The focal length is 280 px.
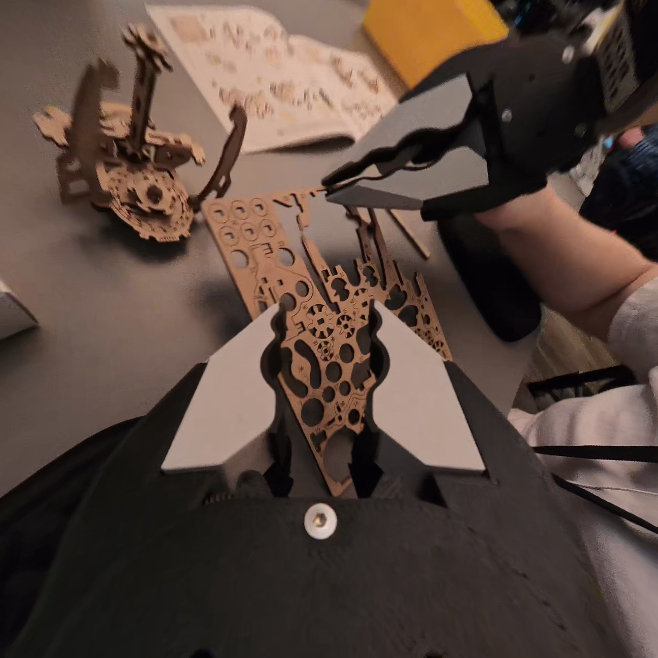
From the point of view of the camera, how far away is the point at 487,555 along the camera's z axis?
4.6 centimetres

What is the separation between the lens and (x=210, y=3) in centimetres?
26.6

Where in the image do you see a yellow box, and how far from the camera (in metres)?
(427, 35), 0.394 metres

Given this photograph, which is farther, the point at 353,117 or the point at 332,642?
the point at 353,117

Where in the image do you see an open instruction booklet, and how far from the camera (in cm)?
(285, 82), 26.1 cm

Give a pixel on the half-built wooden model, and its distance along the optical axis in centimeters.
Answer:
(135, 167), 15.6 centimeters

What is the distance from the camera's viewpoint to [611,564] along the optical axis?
0.190 meters

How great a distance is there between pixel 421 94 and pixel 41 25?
0.244m

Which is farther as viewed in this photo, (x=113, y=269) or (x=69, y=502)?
(x=113, y=269)

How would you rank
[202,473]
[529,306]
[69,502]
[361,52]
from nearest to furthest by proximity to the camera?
1. [202,473]
2. [69,502]
3. [529,306]
4. [361,52]

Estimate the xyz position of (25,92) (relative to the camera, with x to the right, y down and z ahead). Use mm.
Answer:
(-173, -135, 157)

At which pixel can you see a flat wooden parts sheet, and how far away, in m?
(317,341), 0.172 m

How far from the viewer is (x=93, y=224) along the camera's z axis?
152mm

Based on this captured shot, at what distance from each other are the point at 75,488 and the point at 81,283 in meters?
0.096

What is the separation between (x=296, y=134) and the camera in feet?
0.826

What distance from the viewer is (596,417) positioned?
0.271 metres

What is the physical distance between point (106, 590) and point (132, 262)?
0.518 ft

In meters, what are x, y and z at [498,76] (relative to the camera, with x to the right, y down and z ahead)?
(0.098, -0.146, 0.159)

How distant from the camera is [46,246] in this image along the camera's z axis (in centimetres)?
13.8

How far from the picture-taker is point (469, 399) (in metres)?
0.079

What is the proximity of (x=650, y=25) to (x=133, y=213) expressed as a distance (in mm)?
248
